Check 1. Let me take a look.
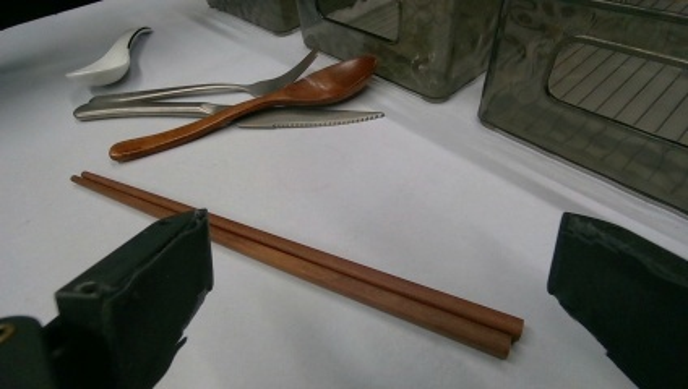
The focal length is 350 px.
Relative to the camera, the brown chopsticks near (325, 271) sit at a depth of 14.9 cm.
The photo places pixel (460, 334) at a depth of 12.7 cm.
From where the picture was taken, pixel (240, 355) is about 13.4 cm away.
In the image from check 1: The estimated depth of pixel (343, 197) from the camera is 18.4 cm.
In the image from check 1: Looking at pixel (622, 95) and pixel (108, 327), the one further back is pixel (622, 95).
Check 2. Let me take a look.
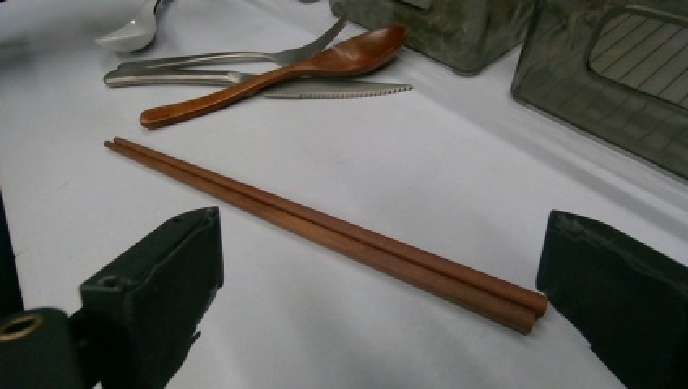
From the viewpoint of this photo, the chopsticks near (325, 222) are 16.1 cm away.
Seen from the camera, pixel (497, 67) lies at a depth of 22.5 cm.
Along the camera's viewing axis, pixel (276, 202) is 17.2 cm out.
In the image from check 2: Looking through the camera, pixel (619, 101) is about 16.2 cm away.
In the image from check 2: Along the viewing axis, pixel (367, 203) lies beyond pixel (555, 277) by 8.9 cm.
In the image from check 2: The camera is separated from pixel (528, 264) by 14.1 cm.
